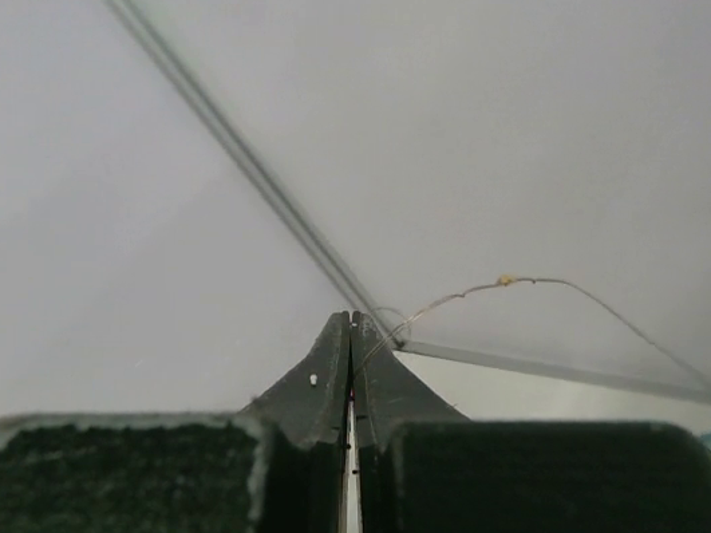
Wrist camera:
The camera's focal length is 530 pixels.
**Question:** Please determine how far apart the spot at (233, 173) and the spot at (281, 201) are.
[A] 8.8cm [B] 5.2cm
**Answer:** A

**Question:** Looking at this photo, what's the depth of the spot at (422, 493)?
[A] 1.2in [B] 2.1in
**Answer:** A

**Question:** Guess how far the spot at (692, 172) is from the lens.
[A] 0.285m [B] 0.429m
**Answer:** B

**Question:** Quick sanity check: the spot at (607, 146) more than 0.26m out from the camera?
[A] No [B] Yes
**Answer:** B

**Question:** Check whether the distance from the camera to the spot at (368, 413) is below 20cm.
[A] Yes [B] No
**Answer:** A

